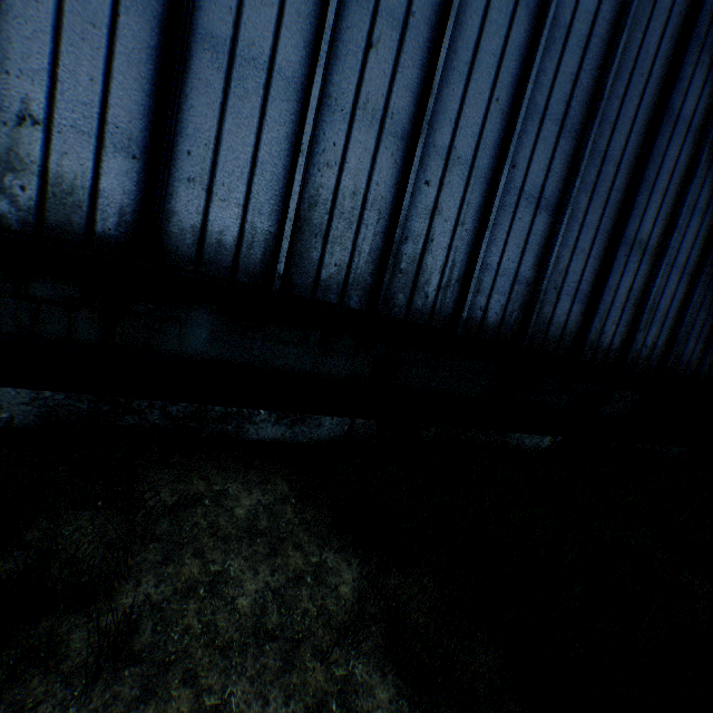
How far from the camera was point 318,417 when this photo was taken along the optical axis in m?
5.09

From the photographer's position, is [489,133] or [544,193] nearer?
[489,133]

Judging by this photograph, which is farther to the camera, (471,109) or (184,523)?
(471,109)

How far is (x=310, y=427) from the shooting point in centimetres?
512

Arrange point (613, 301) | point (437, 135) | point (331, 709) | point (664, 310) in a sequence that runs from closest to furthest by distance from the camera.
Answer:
point (331, 709) < point (437, 135) < point (613, 301) < point (664, 310)

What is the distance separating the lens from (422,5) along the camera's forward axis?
4340mm

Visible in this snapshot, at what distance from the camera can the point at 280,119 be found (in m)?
4.07

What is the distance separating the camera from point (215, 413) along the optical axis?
15.0 ft

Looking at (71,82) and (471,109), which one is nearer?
(71,82)

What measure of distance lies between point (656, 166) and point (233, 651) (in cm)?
937

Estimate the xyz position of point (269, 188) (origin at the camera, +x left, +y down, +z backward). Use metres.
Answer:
(1.03, -1.97, -4.20)

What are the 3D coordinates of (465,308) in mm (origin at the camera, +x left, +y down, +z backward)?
(-1675, -747, -5496)

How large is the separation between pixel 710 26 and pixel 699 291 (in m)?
4.81

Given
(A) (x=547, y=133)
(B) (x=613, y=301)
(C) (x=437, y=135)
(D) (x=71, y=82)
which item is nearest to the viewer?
(D) (x=71, y=82)

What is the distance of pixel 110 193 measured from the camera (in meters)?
3.66

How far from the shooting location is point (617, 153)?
19.8 feet

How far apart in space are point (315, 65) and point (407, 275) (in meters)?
2.69

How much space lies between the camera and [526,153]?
5379 mm

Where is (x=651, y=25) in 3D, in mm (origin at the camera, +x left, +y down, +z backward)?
(-4682, -5266, -5664)

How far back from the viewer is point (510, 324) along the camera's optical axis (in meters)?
6.07

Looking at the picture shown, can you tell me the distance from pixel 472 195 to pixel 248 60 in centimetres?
328

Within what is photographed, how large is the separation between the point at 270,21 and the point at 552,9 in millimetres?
3898

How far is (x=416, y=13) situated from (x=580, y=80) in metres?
2.91
